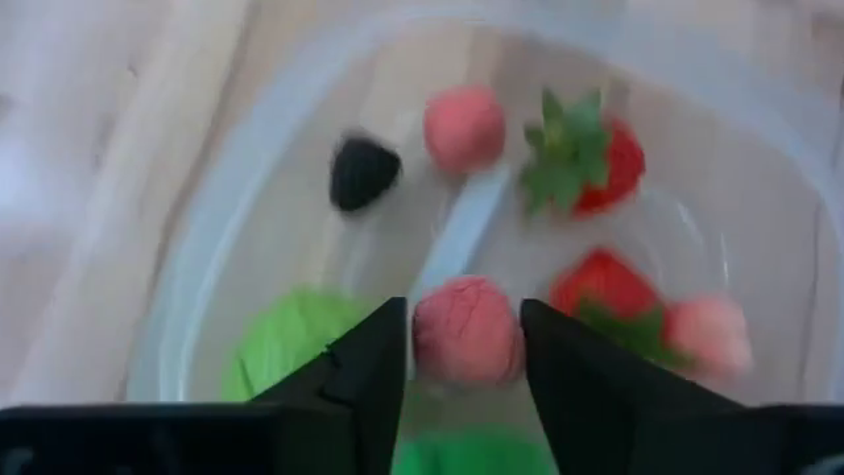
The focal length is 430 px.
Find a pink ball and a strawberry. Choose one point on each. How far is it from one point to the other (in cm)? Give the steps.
Pink ball: at (464, 329), depth ≈ 9.4 cm
Strawberry: at (588, 157), depth ≈ 12.2 cm
Gap in the image plane ≈ 5.8 cm
Depth gap = 12.2 − 9.4 = 2.8 cm
Total distance = √(gap in the image plane² + depth gap²) = √(5.8² + 2.8²) = 6.4 cm
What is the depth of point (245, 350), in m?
0.115
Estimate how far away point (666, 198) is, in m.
0.152
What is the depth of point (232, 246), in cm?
15.2
